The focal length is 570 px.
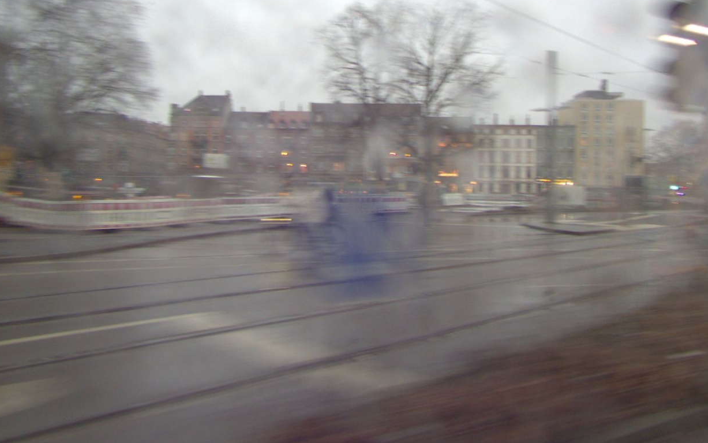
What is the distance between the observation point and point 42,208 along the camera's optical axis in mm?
20513

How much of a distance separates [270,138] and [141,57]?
13933 millimetres

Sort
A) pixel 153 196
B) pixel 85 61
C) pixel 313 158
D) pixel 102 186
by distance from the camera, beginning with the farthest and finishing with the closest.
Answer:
pixel 85 61 > pixel 153 196 > pixel 102 186 > pixel 313 158

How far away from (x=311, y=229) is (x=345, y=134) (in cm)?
52

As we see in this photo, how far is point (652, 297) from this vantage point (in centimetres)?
616

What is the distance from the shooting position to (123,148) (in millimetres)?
20018

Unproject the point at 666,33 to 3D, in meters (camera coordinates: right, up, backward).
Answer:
(3.15, 1.83, -5.82)

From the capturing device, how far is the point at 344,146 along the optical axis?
3014mm

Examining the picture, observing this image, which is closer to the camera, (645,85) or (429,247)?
(429,247)

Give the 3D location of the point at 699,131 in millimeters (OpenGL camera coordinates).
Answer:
(3306, 837, -5626)

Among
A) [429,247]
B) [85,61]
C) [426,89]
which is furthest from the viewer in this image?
[426,89]

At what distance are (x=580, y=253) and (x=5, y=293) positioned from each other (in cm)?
2219

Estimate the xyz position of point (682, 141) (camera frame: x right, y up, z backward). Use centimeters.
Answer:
(321, 77, -573)

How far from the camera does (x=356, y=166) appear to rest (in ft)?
9.71

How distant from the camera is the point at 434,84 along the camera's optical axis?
58.8 metres

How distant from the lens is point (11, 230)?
20.9 m

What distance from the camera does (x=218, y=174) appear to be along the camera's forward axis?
25.3 metres

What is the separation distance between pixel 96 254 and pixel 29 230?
3800 mm

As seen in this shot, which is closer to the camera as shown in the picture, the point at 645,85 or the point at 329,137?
the point at 329,137

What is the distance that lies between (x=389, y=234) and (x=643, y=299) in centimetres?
472

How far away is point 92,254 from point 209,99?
8.56m

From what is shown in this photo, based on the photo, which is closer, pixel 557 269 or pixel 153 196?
pixel 557 269

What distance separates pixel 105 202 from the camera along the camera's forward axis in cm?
1968
